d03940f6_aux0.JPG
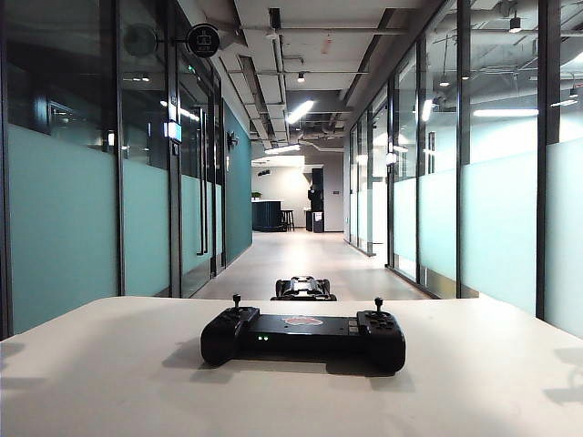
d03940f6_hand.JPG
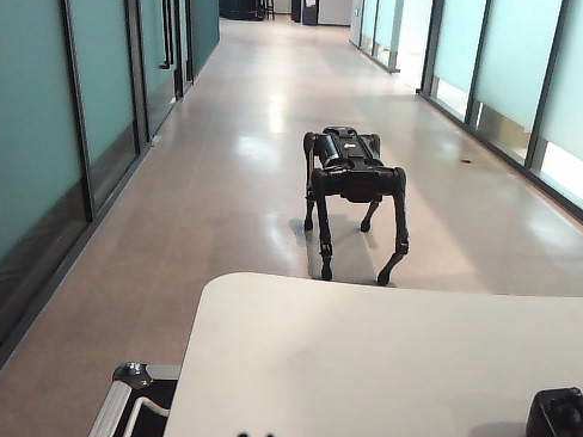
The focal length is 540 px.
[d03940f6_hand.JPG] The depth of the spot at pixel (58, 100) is 6.4 feet.
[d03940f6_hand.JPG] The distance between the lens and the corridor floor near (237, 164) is 10.9 feet.
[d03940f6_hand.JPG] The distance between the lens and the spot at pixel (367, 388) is 1.5 feet.
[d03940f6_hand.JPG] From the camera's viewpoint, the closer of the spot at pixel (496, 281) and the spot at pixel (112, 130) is the spot at pixel (496, 281).
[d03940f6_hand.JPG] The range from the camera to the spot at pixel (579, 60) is 9.2 feet.
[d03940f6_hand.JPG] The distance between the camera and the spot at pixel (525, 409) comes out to 1.4 feet.
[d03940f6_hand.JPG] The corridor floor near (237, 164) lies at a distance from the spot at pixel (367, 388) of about 9.6 feet.
